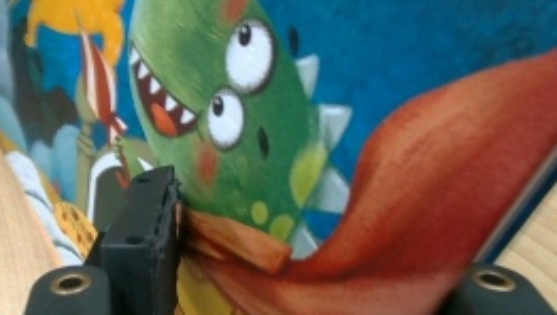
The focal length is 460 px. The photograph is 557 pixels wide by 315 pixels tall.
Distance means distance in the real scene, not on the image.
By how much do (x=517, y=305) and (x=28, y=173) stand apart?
185 mm

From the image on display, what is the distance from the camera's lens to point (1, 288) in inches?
6.29

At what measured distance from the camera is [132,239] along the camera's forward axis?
0.235ft

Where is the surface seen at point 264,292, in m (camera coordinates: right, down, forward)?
(-0.003, 0.024, 0.083)

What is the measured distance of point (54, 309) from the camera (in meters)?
0.058

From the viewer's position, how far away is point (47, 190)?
176 millimetres

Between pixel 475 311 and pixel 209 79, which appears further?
pixel 209 79

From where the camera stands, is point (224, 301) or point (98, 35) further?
point (98, 35)

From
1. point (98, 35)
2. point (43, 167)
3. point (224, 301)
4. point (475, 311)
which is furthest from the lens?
point (43, 167)

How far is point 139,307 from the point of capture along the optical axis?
70 mm

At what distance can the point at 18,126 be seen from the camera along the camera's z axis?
189 millimetres

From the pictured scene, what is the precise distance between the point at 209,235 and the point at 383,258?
0.120 ft

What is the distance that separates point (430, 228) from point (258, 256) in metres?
0.031

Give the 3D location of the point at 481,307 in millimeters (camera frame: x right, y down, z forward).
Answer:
(27, 20, 65)

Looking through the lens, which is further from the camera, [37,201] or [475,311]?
[37,201]

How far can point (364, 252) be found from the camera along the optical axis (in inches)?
2.78

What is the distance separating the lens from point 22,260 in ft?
0.555

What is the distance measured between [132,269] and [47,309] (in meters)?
0.014

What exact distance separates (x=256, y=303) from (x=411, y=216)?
0.034 m

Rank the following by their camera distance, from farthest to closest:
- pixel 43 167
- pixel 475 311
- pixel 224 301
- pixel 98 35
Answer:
pixel 43 167 > pixel 98 35 > pixel 224 301 > pixel 475 311

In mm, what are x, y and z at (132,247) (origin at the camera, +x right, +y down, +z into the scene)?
(-23, 14, 69)

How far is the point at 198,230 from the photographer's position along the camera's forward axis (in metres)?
0.093

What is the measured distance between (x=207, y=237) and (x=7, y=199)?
143 millimetres
